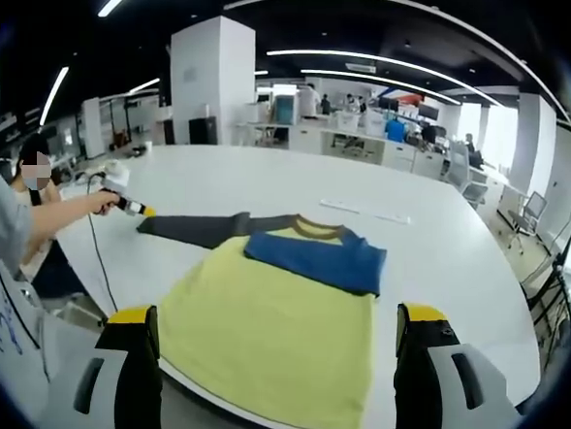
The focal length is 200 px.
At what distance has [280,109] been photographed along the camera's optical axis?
2.356 meters

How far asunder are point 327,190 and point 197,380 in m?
0.671

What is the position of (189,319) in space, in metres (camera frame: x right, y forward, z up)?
(-0.154, 0.275, -0.170)

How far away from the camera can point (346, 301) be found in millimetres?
326

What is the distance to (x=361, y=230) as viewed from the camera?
518 millimetres

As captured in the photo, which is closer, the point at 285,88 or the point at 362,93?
the point at 285,88

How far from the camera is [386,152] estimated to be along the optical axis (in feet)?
6.948

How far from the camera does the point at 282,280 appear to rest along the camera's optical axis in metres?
0.366

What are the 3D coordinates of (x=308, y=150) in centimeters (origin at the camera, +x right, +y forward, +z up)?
(29.5, 248.9, 79.7)

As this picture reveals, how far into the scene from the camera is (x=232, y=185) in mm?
737

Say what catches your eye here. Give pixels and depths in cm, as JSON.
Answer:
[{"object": "yellow shirt", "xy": [266, 339], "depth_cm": 26.2}]

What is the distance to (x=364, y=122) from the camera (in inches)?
88.84

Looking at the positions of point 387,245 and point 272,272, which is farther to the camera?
point 387,245

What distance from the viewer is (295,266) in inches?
15.66

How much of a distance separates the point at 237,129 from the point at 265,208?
2.832 m

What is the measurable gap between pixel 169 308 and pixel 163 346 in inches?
2.95

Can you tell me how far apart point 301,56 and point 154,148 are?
534.2 cm
